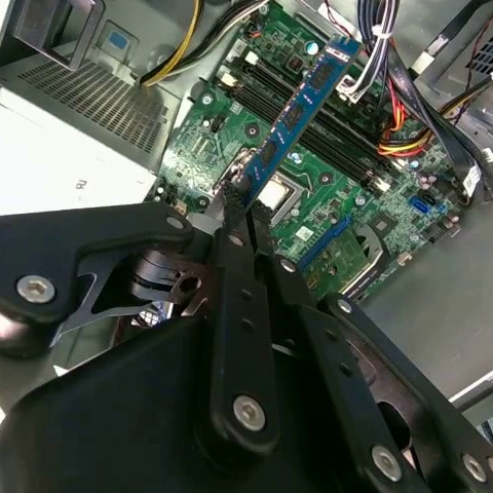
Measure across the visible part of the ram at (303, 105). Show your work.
Actual size: about 6.9 cm
Endpoints: (241, 202), (348, 37)
Size in pixels = sqrt((348 - 241)^2 + (202 - 37)^2) = 197 px
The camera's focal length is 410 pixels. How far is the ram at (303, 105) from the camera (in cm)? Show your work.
Distance from the camera = focal length * actual size / size in pixels = 410 * 6.9 / 197 = 14.4 cm
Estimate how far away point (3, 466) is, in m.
0.05
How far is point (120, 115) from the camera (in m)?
0.23
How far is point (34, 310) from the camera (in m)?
0.07
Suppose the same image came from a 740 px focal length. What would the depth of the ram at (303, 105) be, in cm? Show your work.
Distance from the camera = focal length * actual size / size in pixels = 740 * 6.9 / 197 = 25.9 cm
